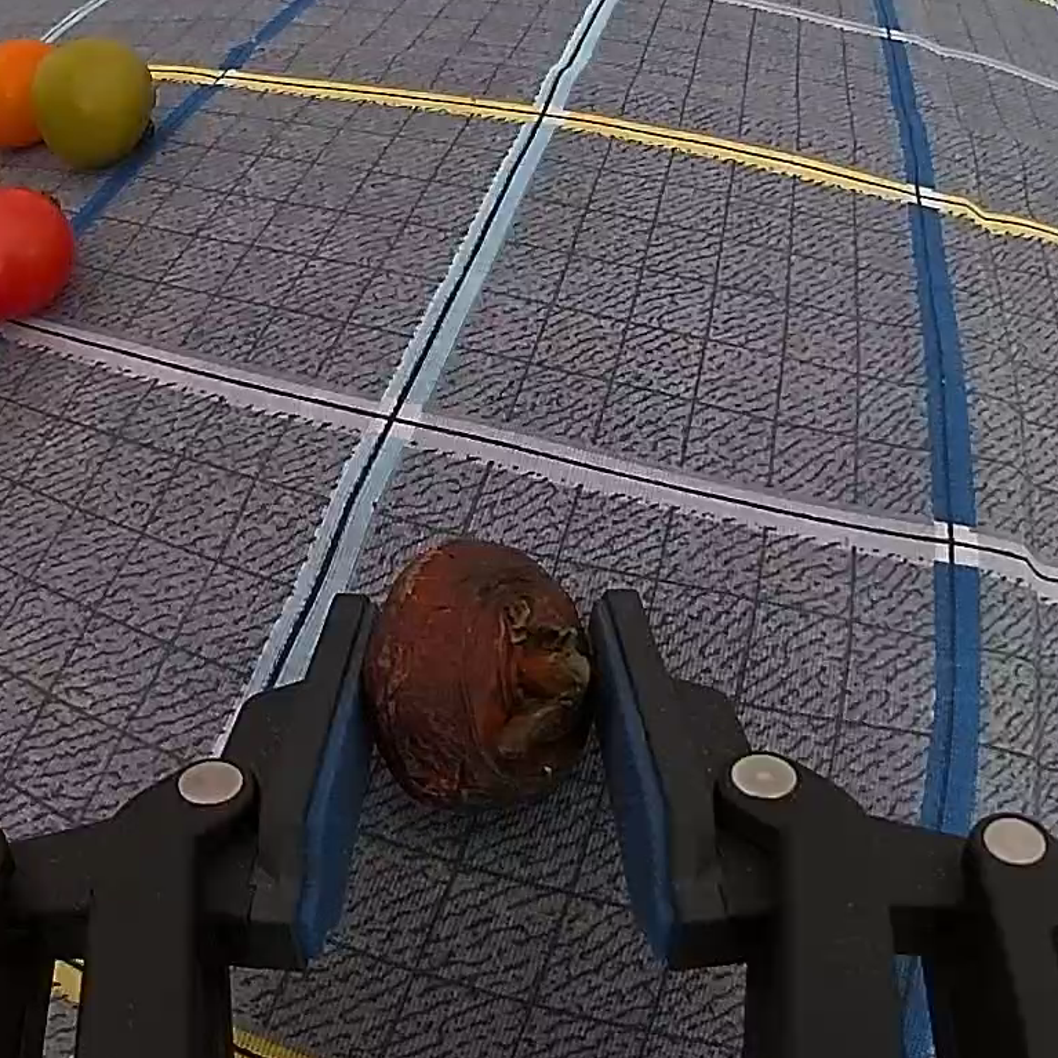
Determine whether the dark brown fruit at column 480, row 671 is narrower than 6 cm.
yep
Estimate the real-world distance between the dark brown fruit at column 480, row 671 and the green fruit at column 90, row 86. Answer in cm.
About 18.4 cm apart.
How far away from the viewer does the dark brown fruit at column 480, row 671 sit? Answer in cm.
Roughly 9.3 cm from the viewpoint.
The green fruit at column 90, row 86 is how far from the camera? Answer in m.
About 0.194 m.
